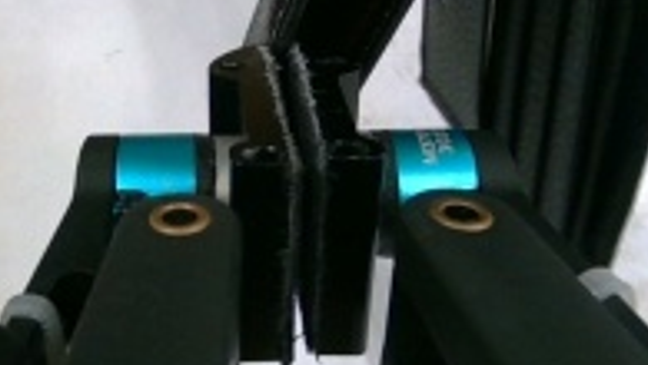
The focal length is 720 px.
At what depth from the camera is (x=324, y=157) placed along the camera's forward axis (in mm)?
90

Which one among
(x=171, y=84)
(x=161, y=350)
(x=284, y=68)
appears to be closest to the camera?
(x=161, y=350)

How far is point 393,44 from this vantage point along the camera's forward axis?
11.26 inches

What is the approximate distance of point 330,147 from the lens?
3.61 inches

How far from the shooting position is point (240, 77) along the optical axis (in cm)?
11.7

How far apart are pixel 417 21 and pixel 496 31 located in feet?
0.51

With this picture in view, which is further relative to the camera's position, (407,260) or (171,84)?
(171,84)

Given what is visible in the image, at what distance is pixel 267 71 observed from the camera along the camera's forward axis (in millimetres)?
117

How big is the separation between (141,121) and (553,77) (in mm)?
170

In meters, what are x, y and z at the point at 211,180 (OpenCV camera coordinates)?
(-0.015, 0.000, 0.092)

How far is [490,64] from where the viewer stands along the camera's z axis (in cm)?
14.5

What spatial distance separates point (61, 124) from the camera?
0.874 feet

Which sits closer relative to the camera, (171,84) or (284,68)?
(284,68)

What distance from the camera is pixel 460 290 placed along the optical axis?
0.224 ft

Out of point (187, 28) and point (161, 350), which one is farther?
point (187, 28)

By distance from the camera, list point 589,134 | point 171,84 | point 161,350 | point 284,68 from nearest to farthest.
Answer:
point 161,350
point 284,68
point 589,134
point 171,84

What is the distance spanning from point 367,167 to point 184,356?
3.9cm

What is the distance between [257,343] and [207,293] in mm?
33

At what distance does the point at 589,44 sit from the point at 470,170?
0.05 meters

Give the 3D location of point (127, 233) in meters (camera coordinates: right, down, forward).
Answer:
(-0.020, 0.005, 0.072)

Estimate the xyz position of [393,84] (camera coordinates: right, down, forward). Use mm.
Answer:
(25, -37, 274)

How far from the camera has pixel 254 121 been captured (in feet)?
0.34

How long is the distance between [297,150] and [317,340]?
0.03 metres
